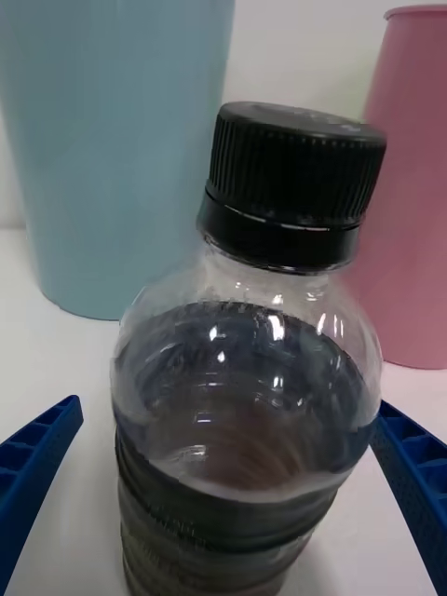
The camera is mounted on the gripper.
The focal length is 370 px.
<question>Which one is more in the foreground, point (34, 35) or point (375, 297)? Answer in a sentence.</question>
<answer>Comparing point (34, 35) and point (375, 297), the smaller distance from the camera belongs to point (34, 35).</answer>
<question>How far away from the viewer does point (196, 196) sit? Roughly is fine. Answer in a sentence.</question>
<answer>The distance between the lens and point (196, 196) is 263 mm.</answer>
<question>what is distance of point (33, 363) to the camera
Roughly is fine. Answer in a sentence.</question>
<answer>The estimated depth of point (33, 363) from the camera is 247 mm.</answer>
<question>Which has the larger depth value, point (144, 211) or point (125, 62)? Answer in a sentence.</question>
<answer>Of point (144, 211) and point (125, 62), the one with the larger depth is point (144, 211).</answer>
<question>Give me the depth of point (166, 23). Roughly is fine. Answer in a sentence.</question>
<answer>The image puts point (166, 23) at a depth of 188 mm.</answer>
